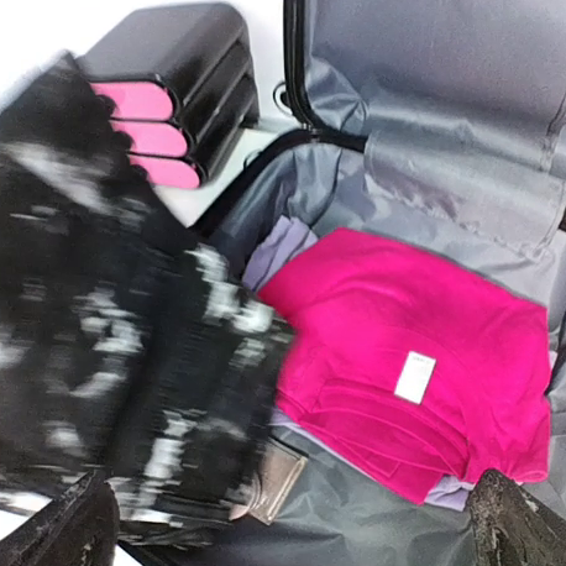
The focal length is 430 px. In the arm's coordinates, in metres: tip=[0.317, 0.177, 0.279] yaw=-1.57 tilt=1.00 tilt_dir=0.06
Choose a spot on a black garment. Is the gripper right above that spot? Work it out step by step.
Black garment: at (113, 349)
Going straight down, the gripper lands at: (322, 514)
Error right in the image: about -0.104 m
Error up in the image: about 0.079 m
Image right, in the arm's axes = (cos(yaw), sin(yaw)) = (cos(-1.57), sin(-1.57)) = (0.001, -1.000)
Image up, in the arm's axes = (-sin(yaw), cos(yaw)) = (1.000, 0.001)
Move = error right * image right + error up * image up = -0.104 * (0.001, -1.000) + 0.079 * (1.000, 0.001) = (0.079, 0.104) m
Goal = tip + move = (0.317, 0.177) + (0.079, 0.104) = (0.396, 0.281) m
Length of the move = sqrt(0.079^2 + 0.104^2) = 0.131 m
Lined up (within 0.02 m)? 0.131 >= 0.02, so no
